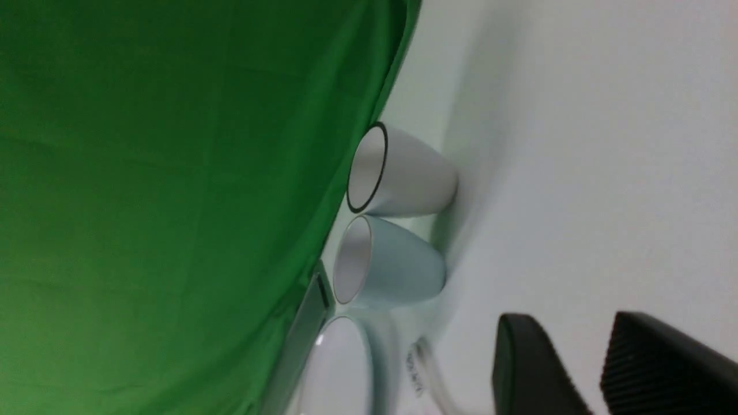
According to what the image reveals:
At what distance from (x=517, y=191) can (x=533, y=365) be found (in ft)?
1.00

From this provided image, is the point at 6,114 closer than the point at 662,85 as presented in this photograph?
No

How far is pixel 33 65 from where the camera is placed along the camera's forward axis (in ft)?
1.80

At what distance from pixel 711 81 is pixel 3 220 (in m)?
0.71

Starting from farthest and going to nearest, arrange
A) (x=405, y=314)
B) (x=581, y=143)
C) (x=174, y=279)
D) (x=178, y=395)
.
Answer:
(x=178, y=395), (x=174, y=279), (x=405, y=314), (x=581, y=143)

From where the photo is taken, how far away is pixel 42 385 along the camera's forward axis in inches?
29.09

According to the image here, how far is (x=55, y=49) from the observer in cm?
54.8

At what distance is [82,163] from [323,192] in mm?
283

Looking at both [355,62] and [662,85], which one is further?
[355,62]

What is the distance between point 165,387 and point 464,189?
58.2 cm

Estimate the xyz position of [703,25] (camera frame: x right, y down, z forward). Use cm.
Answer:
(17.0, -10.1, 27.5)

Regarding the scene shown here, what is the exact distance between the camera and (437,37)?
1.967 feet

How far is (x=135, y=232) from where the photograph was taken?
26.08 inches

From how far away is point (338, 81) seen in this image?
632 millimetres

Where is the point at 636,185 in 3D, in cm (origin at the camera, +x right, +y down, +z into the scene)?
(14.0, -1.7, 28.6)

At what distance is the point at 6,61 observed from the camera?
54.1cm

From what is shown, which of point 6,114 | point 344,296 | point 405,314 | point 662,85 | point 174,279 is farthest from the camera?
point 174,279

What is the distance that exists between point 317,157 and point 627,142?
1.409 feet

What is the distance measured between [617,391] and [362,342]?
41.7 centimetres

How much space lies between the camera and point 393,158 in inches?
15.51

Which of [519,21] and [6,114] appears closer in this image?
[519,21]

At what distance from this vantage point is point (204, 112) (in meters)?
0.61

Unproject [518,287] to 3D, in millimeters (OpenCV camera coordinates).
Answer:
(93, 47, 351)
